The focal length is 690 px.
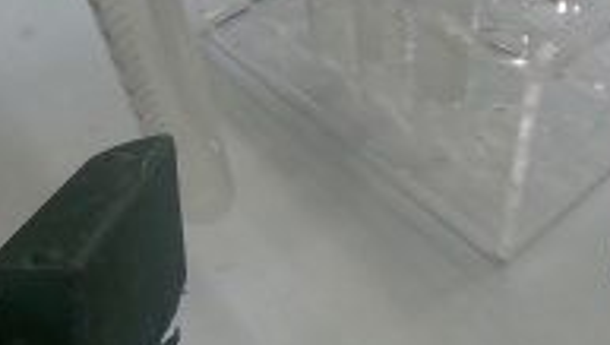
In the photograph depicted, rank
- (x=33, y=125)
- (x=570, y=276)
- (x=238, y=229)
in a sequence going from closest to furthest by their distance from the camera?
(x=570, y=276) → (x=238, y=229) → (x=33, y=125)

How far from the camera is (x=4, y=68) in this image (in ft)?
0.894

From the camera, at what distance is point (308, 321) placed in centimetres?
18.6

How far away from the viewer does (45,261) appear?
2.78 inches

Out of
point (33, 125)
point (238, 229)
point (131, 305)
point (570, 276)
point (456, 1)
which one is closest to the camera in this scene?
point (131, 305)

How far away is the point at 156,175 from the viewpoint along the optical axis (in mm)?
91

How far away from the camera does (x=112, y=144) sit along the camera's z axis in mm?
239

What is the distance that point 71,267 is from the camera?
6.9 centimetres

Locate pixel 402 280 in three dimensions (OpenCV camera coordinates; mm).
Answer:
(28, 30, 191)

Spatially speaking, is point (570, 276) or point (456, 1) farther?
point (570, 276)

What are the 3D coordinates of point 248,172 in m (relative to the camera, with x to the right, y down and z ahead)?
(-0.018, 0.000, 0.224)

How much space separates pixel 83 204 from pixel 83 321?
0.016 metres

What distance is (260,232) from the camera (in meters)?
0.207

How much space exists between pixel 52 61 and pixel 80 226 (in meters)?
0.213

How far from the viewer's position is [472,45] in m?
0.157

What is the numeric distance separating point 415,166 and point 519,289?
0.171 ft

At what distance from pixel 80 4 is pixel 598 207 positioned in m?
0.220

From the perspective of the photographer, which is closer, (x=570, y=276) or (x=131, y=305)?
(x=131, y=305)

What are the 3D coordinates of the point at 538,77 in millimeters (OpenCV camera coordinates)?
(49, -20, 140)

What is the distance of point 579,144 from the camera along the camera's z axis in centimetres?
21.2

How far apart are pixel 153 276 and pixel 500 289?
0.403ft

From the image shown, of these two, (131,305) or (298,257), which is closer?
(131,305)

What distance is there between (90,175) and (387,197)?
133 millimetres
